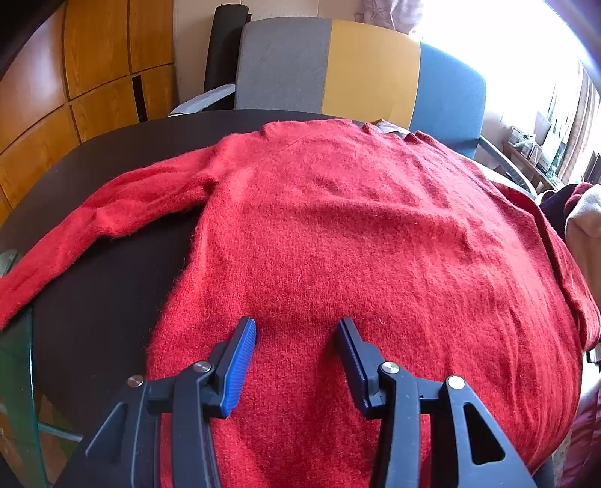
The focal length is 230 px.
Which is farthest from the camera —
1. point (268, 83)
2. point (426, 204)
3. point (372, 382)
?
point (268, 83)

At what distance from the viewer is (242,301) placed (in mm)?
129

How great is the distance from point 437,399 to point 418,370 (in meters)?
0.051

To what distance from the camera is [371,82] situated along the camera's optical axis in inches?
26.40

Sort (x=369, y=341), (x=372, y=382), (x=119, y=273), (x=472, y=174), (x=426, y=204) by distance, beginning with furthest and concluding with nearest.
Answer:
(x=472, y=174)
(x=426, y=204)
(x=119, y=273)
(x=369, y=341)
(x=372, y=382)

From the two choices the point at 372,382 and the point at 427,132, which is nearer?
the point at 372,382

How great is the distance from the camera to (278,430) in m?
0.087

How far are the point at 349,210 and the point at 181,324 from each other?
0.144 metres

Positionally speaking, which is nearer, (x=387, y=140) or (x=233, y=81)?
(x=387, y=140)

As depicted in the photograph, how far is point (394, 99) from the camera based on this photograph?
2.295 feet

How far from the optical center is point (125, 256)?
0.509 ft

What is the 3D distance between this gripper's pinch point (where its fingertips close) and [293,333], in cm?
1.0

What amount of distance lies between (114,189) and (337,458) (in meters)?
0.289

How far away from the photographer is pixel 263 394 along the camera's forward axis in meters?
0.098

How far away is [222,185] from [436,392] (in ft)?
0.653

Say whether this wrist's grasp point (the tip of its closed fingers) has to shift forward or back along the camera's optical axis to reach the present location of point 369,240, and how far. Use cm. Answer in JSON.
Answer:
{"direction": "forward", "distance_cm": 3.5}

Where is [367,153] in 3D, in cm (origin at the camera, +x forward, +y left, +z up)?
(25.8, -8.9, 13.5)

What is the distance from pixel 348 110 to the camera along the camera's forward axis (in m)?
0.770

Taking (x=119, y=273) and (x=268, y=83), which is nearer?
(x=119, y=273)

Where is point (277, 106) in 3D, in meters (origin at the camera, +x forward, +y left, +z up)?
(0.791, 0.077, 0.631)

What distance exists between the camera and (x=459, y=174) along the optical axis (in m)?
0.266

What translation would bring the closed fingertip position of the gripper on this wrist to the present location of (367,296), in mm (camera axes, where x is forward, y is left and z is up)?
(5, -43, 14)

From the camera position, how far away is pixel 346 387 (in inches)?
3.99

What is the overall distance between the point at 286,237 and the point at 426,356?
12.1cm

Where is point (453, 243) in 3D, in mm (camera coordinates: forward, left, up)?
(169, -138, 15)

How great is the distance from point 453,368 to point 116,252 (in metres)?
0.266

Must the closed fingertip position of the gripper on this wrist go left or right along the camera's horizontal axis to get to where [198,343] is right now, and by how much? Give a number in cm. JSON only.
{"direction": "left", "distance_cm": 5.1}
